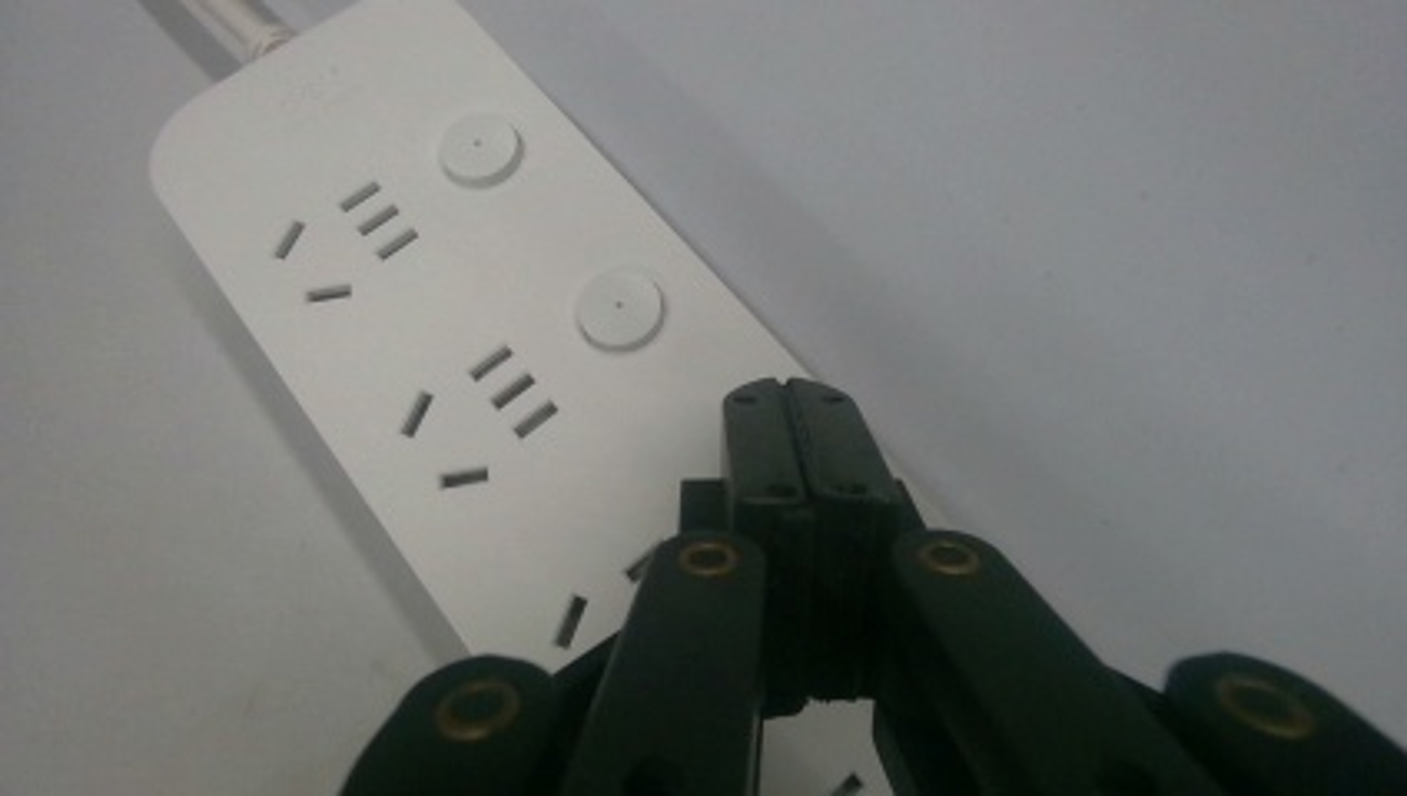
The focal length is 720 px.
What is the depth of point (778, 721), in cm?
8.3
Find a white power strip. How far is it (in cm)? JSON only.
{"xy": [509, 343], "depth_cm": 11.9}
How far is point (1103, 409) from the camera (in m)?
0.148
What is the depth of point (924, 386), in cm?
14.9
